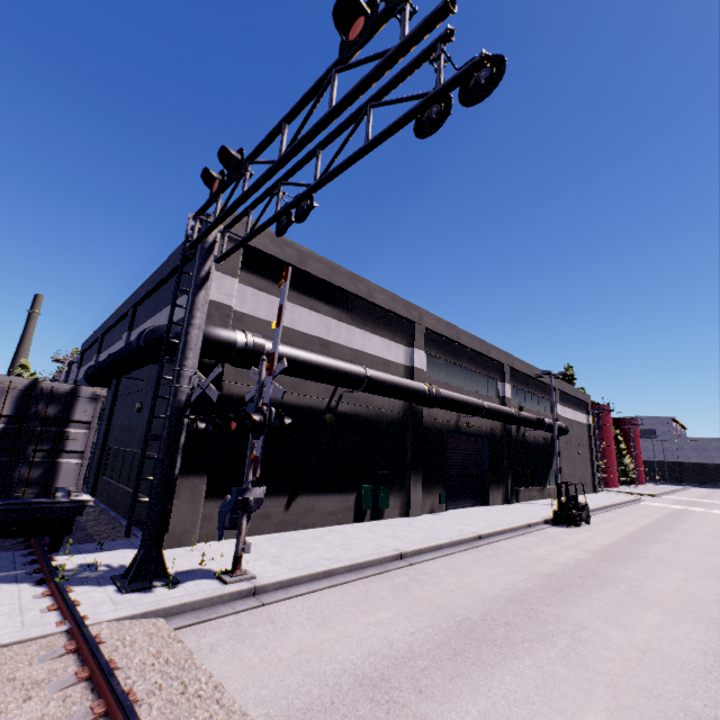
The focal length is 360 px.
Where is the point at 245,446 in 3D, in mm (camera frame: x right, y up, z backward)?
(-3876, -2921, -12219)

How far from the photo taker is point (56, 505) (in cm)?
807

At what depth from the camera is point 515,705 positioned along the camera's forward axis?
16.2ft

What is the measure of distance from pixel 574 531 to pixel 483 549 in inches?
309

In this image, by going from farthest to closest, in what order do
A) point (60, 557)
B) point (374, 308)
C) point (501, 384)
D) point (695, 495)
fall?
1. point (695, 495)
2. point (501, 384)
3. point (374, 308)
4. point (60, 557)

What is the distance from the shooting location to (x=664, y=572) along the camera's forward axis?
1185cm

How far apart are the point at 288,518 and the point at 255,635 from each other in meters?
6.76

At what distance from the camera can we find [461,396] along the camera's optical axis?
19.9m

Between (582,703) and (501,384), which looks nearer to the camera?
(582,703)

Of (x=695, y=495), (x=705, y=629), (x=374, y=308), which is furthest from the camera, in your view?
(x=695, y=495)

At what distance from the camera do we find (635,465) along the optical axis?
200 feet

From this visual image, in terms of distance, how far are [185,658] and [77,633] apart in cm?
173

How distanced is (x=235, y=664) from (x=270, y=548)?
5398mm

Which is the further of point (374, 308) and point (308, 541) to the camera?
point (374, 308)

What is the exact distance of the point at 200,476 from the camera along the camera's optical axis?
10852 mm

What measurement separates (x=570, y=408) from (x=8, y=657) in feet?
139

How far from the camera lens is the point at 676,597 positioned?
9.52 metres

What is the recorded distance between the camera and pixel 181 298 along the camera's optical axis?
14.3 metres

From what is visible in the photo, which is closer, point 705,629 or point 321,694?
point 321,694

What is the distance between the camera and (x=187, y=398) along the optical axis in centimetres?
864

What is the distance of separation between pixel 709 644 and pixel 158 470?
11.8 m

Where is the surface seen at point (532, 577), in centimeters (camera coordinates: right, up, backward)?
(500, -630, -1042)

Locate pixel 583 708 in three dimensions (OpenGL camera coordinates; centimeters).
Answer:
(309, -482, -498)
